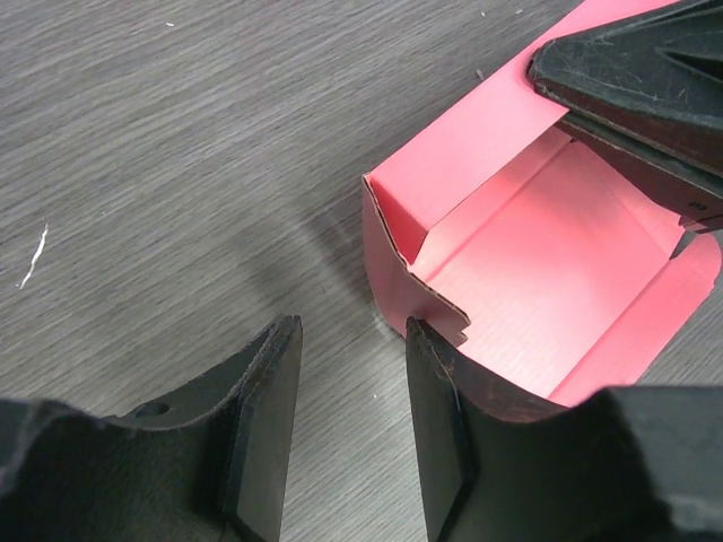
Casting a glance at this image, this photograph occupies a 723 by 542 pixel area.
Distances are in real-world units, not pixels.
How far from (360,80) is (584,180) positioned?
0.387ft

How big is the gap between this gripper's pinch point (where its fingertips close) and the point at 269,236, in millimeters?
64

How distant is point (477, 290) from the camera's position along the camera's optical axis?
200mm

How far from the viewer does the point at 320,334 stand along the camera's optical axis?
19.0 cm

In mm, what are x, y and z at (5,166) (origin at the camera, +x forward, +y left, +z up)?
(171, 139, 42)

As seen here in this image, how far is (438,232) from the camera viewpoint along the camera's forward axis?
203 mm

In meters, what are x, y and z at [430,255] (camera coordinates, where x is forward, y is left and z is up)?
(0.202, -0.031, 0.008)

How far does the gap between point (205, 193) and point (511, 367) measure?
0.153 m

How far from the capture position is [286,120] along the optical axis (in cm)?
19.8

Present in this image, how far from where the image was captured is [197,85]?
0.191 meters

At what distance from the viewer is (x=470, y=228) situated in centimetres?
20.4

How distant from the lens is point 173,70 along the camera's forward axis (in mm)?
189

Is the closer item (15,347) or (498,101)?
(498,101)

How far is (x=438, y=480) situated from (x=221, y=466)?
0.158 ft

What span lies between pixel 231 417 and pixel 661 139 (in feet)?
0.442

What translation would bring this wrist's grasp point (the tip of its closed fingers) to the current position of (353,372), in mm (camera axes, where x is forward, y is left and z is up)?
(41, 1, -24)

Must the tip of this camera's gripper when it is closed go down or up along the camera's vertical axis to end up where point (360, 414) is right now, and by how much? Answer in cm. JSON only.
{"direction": "down", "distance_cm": 4.2}

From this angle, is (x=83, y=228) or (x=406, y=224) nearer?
(x=406, y=224)

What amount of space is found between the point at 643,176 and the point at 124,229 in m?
0.191

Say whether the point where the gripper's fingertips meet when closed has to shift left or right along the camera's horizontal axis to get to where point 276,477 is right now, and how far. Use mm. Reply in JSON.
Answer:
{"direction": "left", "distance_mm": 17}

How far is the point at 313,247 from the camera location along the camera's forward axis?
0.193 metres

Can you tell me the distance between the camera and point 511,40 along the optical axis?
22.9cm

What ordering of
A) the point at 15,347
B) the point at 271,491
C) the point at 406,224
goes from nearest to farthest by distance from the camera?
the point at 271,491, the point at 406,224, the point at 15,347

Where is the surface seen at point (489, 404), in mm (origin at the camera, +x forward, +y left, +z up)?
(75, -21, -22)

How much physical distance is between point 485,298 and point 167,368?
137 mm

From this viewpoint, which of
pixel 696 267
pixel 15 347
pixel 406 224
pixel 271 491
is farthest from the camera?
pixel 696 267

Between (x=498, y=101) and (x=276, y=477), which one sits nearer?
(x=276, y=477)
